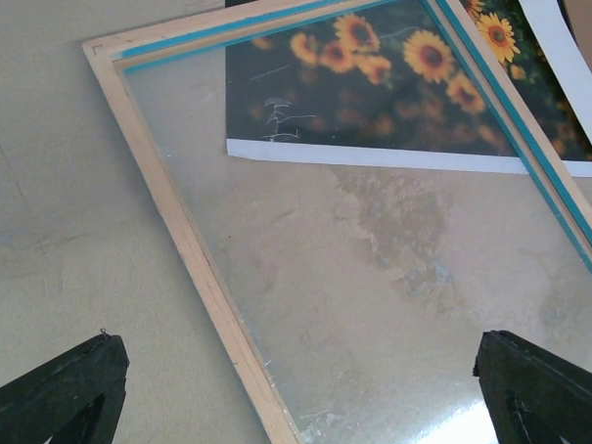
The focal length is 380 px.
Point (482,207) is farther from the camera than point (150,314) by 88 mm.
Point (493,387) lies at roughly 87 mm from the camera.
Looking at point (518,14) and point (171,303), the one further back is point (518,14).
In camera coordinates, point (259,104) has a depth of 305 mm.
